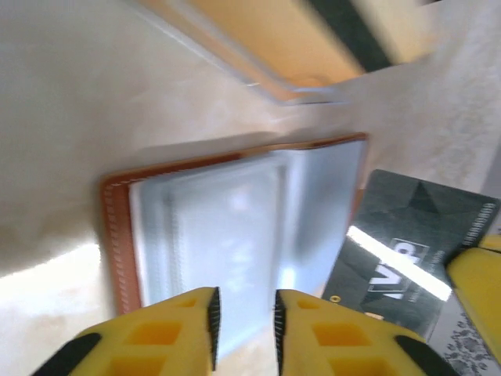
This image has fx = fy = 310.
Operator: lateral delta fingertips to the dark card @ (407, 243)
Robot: 0.069 meters right
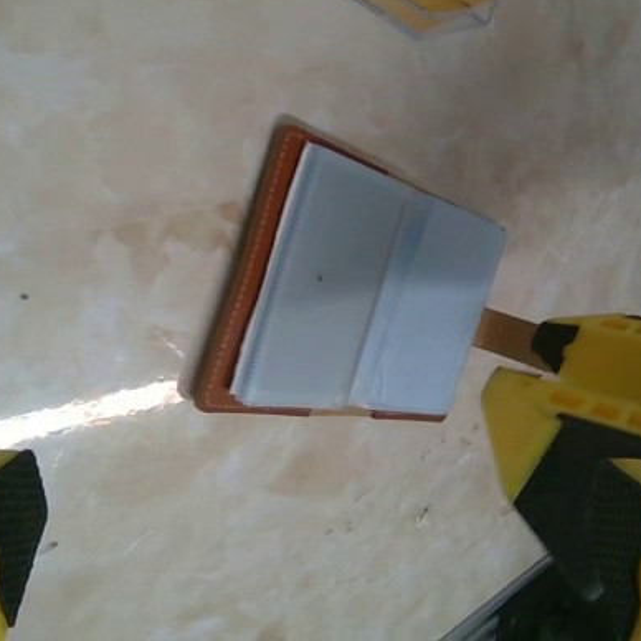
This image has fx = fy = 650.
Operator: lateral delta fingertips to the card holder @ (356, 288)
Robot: 0.016 meters right
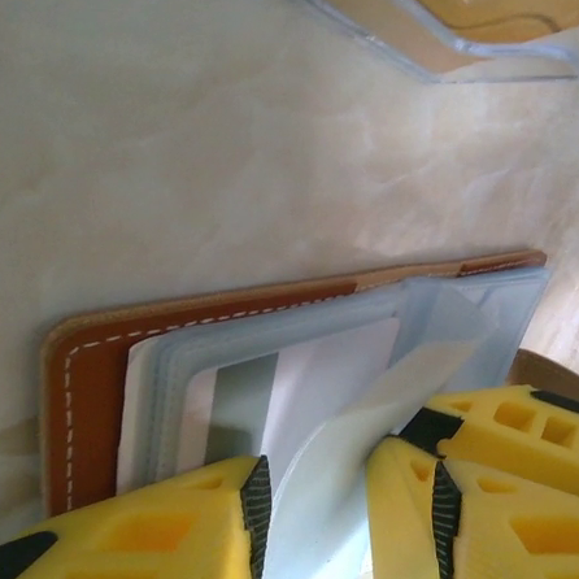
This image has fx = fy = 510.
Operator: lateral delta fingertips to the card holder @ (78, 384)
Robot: 0.038 meters left
